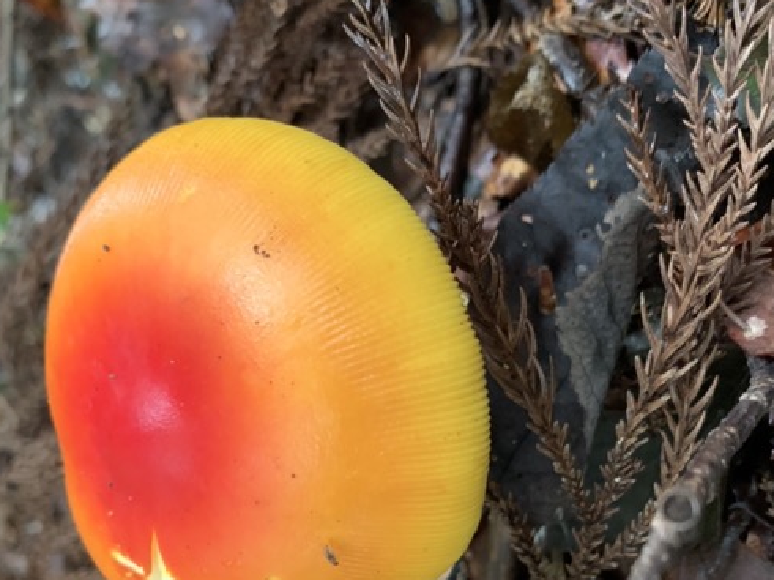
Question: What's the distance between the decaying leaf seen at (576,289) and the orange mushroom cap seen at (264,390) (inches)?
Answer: 2.5in

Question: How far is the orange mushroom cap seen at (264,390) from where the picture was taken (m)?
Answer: 0.215m

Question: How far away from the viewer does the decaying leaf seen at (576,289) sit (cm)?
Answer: 23.5cm

